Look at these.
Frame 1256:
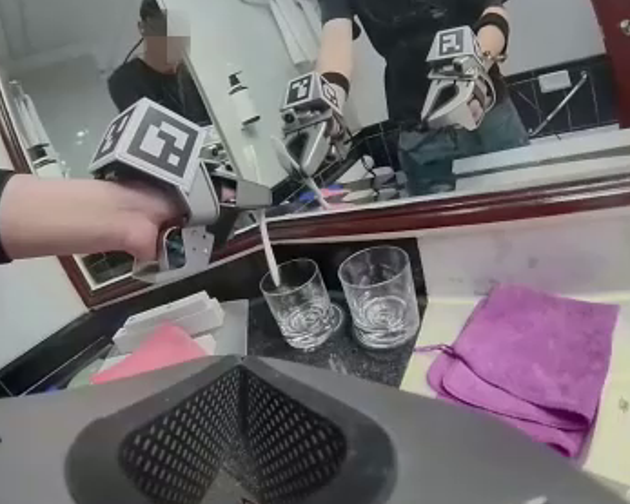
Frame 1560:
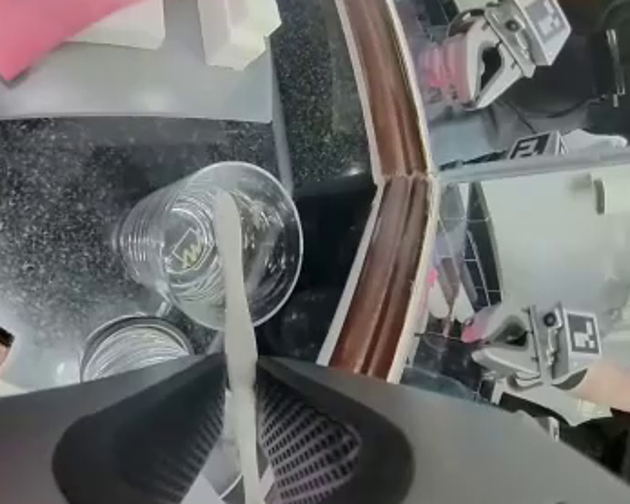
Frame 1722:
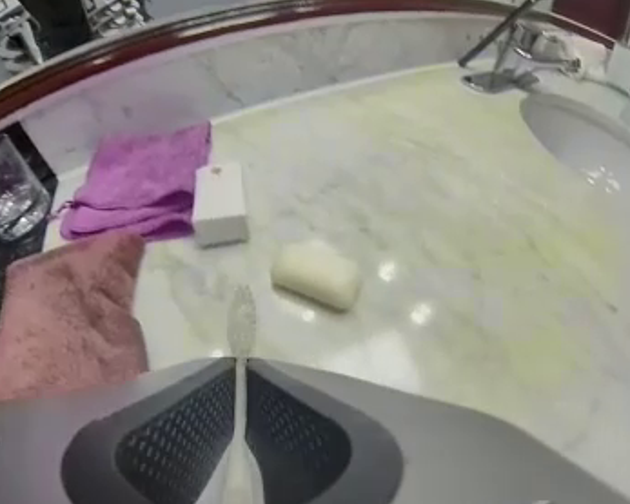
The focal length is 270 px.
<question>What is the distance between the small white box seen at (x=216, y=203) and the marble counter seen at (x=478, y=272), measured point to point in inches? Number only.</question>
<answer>7.8</answer>
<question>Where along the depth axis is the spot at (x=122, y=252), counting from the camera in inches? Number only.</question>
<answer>6.5</answer>
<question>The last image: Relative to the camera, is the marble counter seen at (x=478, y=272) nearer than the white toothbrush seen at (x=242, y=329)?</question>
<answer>No.</answer>
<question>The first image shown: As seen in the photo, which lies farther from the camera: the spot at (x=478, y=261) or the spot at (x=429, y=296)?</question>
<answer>spot at (x=429, y=296)</answer>
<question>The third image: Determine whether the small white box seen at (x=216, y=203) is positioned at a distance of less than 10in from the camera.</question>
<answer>Yes.</answer>
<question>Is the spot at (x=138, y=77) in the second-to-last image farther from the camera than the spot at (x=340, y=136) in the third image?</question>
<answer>No.</answer>
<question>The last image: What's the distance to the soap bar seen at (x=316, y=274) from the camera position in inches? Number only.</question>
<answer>6.8</answer>
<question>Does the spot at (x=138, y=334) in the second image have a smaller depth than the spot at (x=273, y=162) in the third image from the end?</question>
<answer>Yes.</answer>
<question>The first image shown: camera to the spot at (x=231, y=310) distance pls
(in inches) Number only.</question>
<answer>16.3</answer>
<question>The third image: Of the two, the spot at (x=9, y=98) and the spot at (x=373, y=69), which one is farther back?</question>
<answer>spot at (x=373, y=69)</answer>
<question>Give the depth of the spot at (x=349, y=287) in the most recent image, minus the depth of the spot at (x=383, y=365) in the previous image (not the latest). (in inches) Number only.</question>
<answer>1.3</answer>
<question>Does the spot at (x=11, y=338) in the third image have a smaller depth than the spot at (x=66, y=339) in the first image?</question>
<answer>Yes.</answer>
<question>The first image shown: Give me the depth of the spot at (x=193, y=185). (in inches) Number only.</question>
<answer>8.3</answer>
